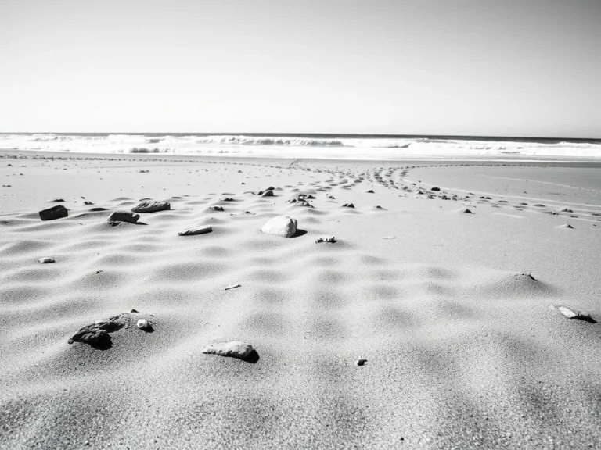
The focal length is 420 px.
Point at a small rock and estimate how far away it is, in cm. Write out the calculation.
Location: (232, 351)
Endpoints: (203, 348), (257, 355)
Size in pixels = √((257 - 203)² + (355 - 348)²) = 54 px
True size ≈ 14.0 cm
Depth = focal length × true size / size in pixels = 420 × 14.0 / 54 = 108.9 cm
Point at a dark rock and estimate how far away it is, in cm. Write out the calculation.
Location: (151, 207)
Endpoints: (131, 208), (170, 205)
Size in pixels = √((170 - 131)² + (208 - 205)²) = 39 px
True size ≈ 22.7 cm
Depth = focal length × true size / size in pixels = 420 × 22.7 / 39 = 244.5 cm
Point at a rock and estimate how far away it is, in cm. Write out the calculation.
Location: (98, 333)
Endpoints: (69, 343), (124, 322)
Size in pixels = √((124 - 69)² + (343 - 322)²) = 59 px
True size ≈ 15.5 cm
Depth = focal length × true size / size in pixels = 420 × 15.5 / 59 = 110.3 cm
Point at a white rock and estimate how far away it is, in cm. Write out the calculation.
Location: (280, 226)
Endpoints: (261, 227), (296, 226)
Size in pixels = √((296 - 261)² + (227 - 226)²) = 35 px
True size ≈ 16.2 cm
Depth = focal length × true size / size in pixels = 420 × 16.2 / 35 = 194.4 cm
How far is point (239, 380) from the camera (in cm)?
99.7
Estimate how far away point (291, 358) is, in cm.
108.2
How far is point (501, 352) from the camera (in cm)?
108.5
